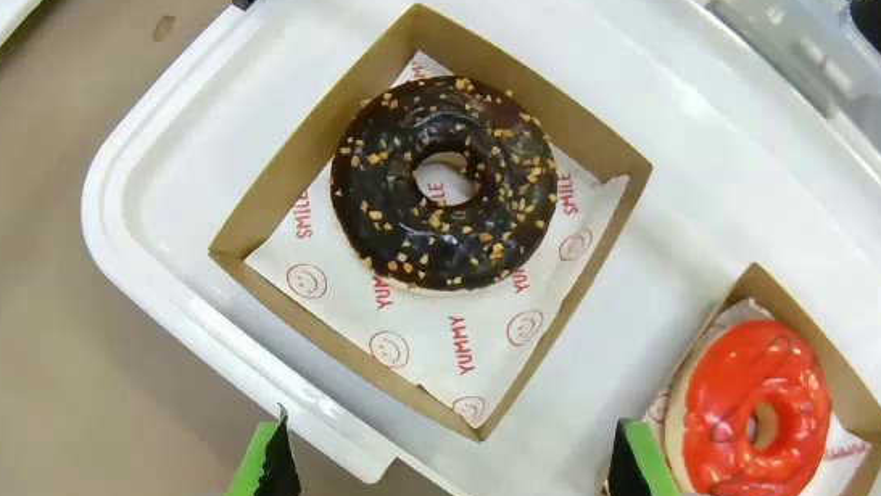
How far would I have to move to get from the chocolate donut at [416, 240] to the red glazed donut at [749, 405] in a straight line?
16 cm
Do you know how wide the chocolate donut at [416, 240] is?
9 cm
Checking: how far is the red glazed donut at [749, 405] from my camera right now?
23 cm
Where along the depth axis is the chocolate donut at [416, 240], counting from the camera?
22 cm
